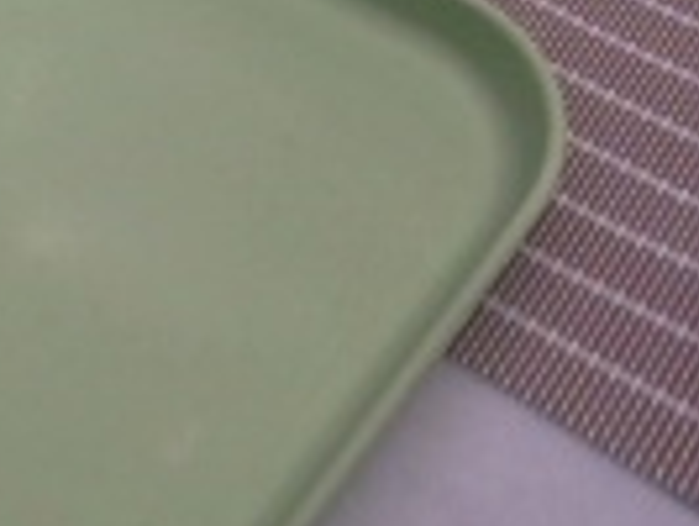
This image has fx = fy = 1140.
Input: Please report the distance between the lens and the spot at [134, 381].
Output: Roughly 7.2 in.
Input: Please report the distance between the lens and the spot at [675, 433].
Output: Roughly 7.4 in.
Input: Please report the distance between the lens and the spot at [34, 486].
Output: Roughly 6.8 in.
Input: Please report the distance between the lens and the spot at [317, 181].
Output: Roughly 8.0 in.
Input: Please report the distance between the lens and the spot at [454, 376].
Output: Roughly 7.5 in.
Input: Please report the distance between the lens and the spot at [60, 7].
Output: Roughly 8.7 in.
